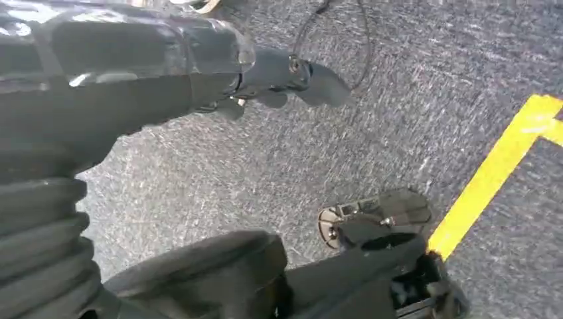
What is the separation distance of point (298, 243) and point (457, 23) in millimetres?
484

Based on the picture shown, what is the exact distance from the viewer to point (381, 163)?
20.31 inches

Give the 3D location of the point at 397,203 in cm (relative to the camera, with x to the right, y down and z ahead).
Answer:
(19.0, 6.8, 49.7)

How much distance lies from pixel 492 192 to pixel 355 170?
0.217 m

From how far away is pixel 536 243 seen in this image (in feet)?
1.390

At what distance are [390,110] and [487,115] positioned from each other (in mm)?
147

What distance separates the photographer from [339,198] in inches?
21.75

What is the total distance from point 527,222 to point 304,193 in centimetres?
36.5

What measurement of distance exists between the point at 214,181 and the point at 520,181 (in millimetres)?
584

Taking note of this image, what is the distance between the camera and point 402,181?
502 millimetres

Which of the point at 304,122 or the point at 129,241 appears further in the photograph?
the point at 129,241

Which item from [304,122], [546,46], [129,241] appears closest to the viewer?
[546,46]

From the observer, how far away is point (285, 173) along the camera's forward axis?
60.0cm

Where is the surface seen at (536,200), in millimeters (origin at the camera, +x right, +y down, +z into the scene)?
(369, 53, 421)

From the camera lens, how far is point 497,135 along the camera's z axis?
1.439 feet

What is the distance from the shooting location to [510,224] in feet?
1.434

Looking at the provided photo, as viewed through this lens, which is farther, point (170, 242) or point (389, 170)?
point (170, 242)

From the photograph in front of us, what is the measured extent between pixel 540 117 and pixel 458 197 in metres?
0.161

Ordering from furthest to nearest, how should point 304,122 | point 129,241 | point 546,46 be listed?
point 129,241 > point 304,122 > point 546,46

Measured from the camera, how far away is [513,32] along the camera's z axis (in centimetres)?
42.4

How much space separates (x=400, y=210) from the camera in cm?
49.4

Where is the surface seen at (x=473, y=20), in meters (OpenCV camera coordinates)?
(0.291, -0.227, 0.446)

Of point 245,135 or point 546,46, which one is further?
point 245,135
